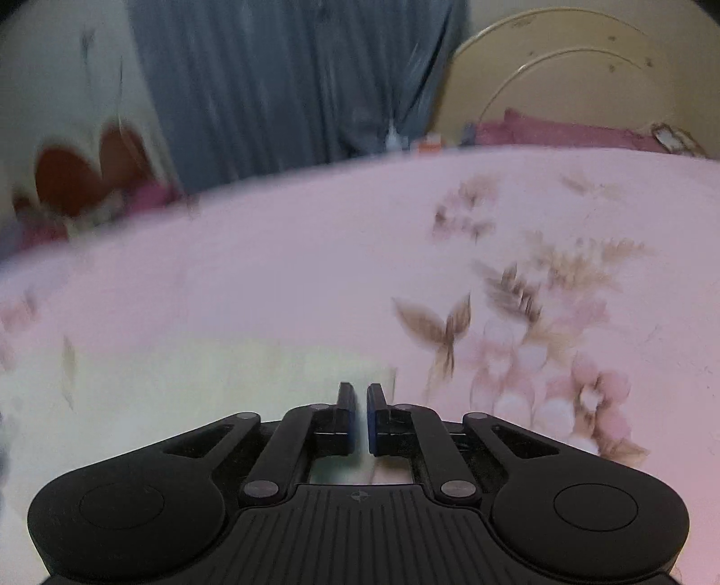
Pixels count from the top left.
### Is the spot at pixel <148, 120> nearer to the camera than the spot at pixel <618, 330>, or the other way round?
spot at pixel <618, 330>

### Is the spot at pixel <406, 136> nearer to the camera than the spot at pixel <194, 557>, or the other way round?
spot at pixel <194, 557>

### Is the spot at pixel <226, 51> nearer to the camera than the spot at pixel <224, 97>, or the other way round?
spot at pixel <226, 51>

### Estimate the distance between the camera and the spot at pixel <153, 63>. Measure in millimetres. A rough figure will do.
913

